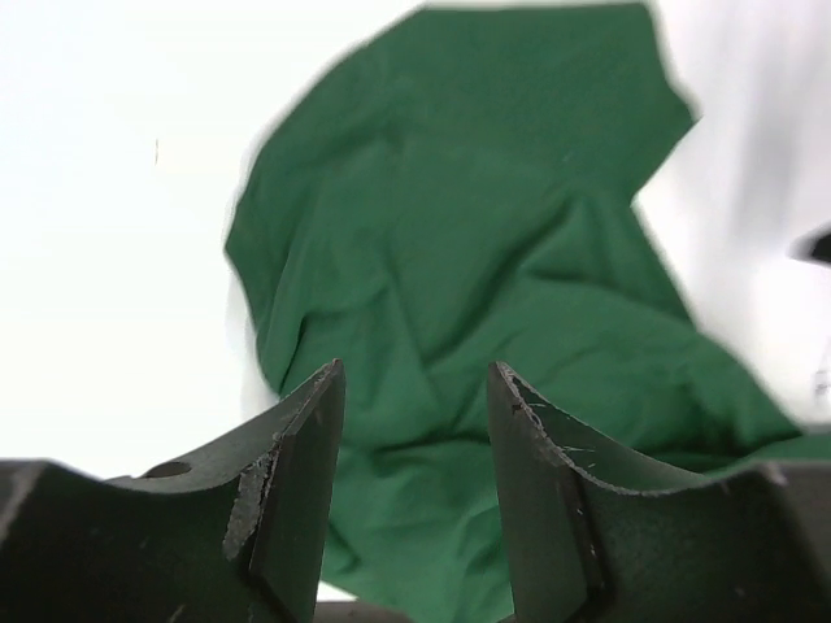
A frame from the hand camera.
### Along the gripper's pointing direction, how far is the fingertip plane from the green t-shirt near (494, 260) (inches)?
7.6

